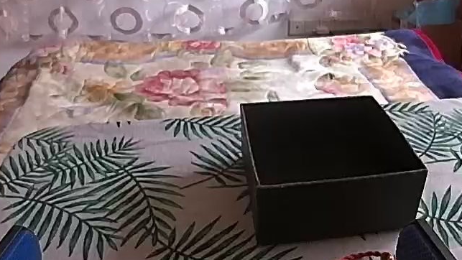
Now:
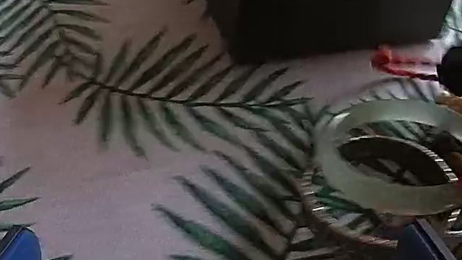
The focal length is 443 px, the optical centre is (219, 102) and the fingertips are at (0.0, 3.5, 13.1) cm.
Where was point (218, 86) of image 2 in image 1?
[245, 257]
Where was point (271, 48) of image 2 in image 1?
[283, 236]
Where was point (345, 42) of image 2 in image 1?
[338, 231]
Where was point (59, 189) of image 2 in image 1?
out of view
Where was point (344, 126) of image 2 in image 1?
out of view
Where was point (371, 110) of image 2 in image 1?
out of view
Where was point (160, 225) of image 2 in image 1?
out of view
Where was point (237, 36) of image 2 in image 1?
[259, 228]
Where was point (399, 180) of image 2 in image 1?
out of view
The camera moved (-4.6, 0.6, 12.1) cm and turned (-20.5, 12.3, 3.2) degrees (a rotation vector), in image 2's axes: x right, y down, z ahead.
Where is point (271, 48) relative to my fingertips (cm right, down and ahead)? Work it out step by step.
Match in image 1: (283, 236)
Lens distortion: small
Corrected for the turn = (283, 236) rotated by (20.5, -12.3, -3.2) degrees = (188, 72)
Shift in x = 188 − 271 = -83 px
Pixels from centre = 188 − 219 = -31 px
Depth = (focal length × move right − pixels from centre × move ahead) ÷ shift = (443 × (-4.6) − (-31) × 12.1) ÷ (-83) = (-2037.8 − (-375.1)) ÷ (-83) = -1662.7 ÷ (-83) = 20.0 cm
Right of the camera = (x − centre x) × depth ÷ focal length = (271 − 219) × 20.0 ÷ 443 = 2.3 cm
Down from the camera = (y − centre y) × depth ÷ focal length = (48 − 102) × 20.0 ÷ 443 = -2.4 cm
Offset = (right, down, depth) − fingertips = (2.3, -2.4, 20.0) − (0.0, 3.5, 13.1) = (2.3, -5.9, 6.9) cm
If I closed now, would that point be between the fingertips? no
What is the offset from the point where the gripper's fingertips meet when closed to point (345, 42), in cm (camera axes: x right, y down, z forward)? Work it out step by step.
Match in image 1: (338, 231)
Lens distortion: noticeable, but triangulation still works here
Corrected for the turn = (338, 231) rotated by (20.5, -12.3, -3.2) degrees = (239, 63)
Shift in x = 239 − 345 = -106 px
Pixels from centre = 239 − 219 = 20 px
Depth = (focal length × move right − pixels from centre × move ahead) ÷ shift = (443 × (-4.6) − 20 × 12.1) ÷ (-106) = (-2037.8 − 242) ÷ (-106) = -2279.8 ÷ (-106) = 21.5 cm
Right of the camera ≈ 6.3 cm
Down from the camera ≈ -3.0 cm
Offset = (right, down, depth) − fingertips = (6.3, -3.0, 21.5) − (0.0, 3.5, 13.1) = (6.3, -6.5, 8.4) cm
If I closed now, would that point be between the fingertips? no
